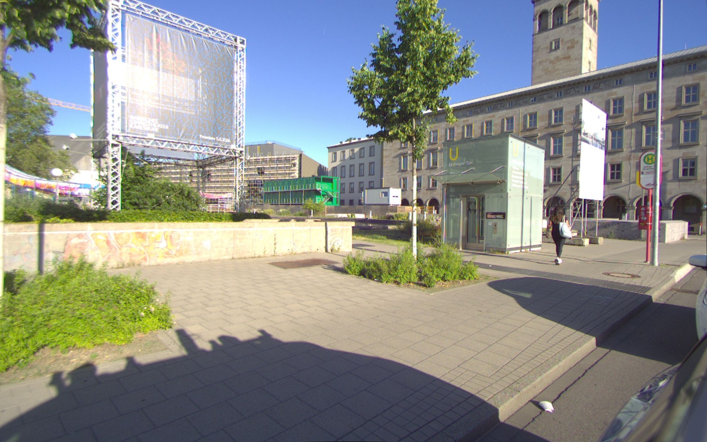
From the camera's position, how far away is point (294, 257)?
9779 millimetres

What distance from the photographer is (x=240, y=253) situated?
31.5 ft

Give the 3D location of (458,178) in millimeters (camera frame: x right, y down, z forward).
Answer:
(4336, -1459, 14490)

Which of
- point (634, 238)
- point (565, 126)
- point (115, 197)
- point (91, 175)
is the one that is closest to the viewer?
point (115, 197)

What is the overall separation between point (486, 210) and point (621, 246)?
27.5ft

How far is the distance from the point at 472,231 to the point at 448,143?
370cm

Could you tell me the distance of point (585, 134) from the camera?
17591 mm

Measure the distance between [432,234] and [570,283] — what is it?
1226cm

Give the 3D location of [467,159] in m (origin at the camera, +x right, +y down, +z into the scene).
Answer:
(4.70, -2.17, 14.43)

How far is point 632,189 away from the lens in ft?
153

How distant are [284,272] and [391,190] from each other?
184 ft

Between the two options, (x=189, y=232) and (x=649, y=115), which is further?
(x=649, y=115)

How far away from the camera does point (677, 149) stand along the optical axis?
43328mm

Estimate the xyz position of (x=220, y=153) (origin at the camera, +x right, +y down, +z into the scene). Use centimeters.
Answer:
(-562, -266, 1596)

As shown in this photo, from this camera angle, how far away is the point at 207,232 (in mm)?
8982

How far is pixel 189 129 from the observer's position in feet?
49.2

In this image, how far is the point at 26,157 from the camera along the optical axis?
5540 cm

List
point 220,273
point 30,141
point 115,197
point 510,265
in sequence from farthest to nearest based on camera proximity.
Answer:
point 30,141 > point 115,197 > point 510,265 > point 220,273

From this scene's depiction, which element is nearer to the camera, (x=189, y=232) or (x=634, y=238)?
(x=189, y=232)

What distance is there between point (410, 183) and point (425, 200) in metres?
5.22

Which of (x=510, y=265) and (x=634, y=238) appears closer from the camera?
(x=510, y=265)

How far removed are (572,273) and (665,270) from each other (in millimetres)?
2979

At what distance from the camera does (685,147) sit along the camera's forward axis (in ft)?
140
